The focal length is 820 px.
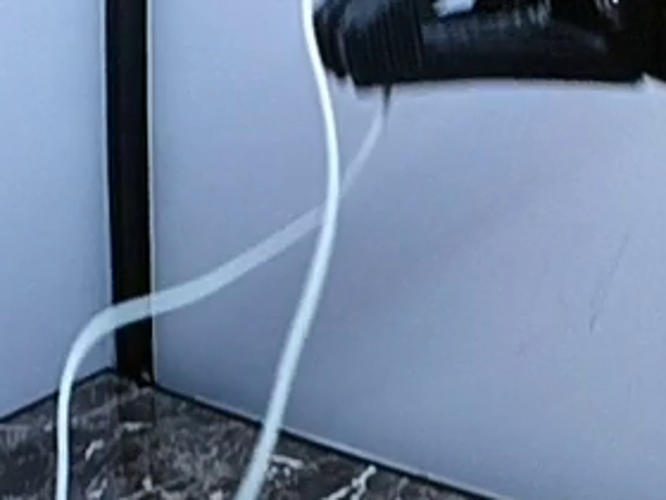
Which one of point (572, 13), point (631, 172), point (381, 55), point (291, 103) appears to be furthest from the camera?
point (291, 103)

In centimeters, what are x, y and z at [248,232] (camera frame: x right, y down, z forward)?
(-7.8, -1.6, 74.9)

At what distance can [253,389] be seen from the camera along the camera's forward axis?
2.590ft

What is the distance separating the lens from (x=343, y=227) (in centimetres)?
69.7

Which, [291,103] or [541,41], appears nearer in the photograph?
[541,41]

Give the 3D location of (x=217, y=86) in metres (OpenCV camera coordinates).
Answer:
(-0.104, -0.149, 0.731)

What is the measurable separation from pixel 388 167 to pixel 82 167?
29.9 cm

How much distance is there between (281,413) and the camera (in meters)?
0.769

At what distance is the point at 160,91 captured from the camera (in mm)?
765

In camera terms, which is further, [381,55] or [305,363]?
[305,363]

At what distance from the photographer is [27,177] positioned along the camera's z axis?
0.694 metres

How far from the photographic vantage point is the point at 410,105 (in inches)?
25.18

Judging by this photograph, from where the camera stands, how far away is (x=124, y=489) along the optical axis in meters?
0.588

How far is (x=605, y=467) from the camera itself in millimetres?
624

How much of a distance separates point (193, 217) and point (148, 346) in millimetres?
162

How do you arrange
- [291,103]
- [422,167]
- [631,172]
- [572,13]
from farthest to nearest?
[291,103], [422,167], [631,172], [572,13]

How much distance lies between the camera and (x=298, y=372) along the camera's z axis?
0.756 meters

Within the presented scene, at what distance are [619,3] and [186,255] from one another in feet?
2.178

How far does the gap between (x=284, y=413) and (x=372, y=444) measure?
95mm

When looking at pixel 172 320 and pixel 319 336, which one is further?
pixel 172 320

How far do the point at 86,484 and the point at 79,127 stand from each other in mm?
337

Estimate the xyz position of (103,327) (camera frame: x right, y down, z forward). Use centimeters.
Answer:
(-23.3, 7.9, 80.7)

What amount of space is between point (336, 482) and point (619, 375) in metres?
0.235
